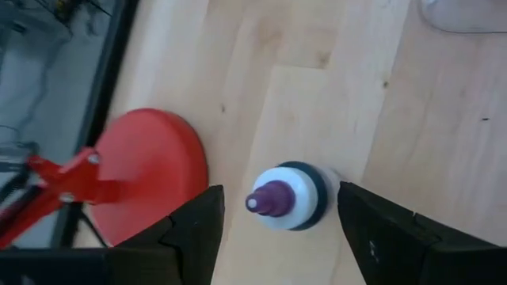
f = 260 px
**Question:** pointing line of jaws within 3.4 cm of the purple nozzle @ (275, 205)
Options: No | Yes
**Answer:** Yes

